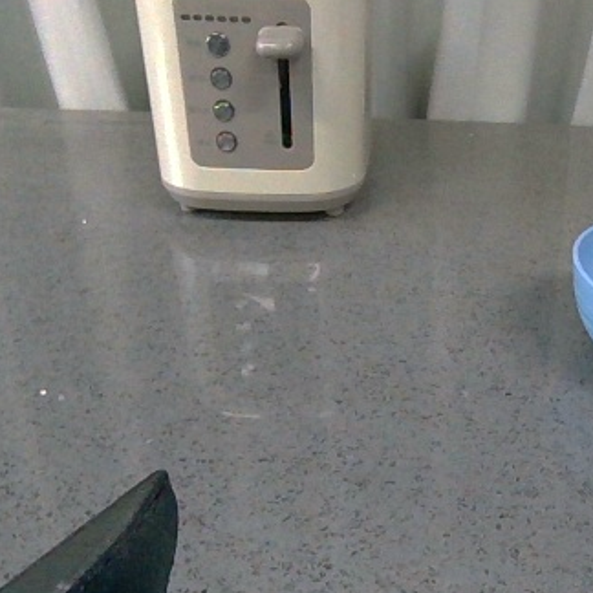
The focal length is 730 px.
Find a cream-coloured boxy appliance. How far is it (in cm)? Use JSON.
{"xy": [253, 6], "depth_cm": 44.9}
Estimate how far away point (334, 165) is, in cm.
51.4
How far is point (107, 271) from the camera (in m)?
0.466
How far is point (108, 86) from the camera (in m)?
0.759
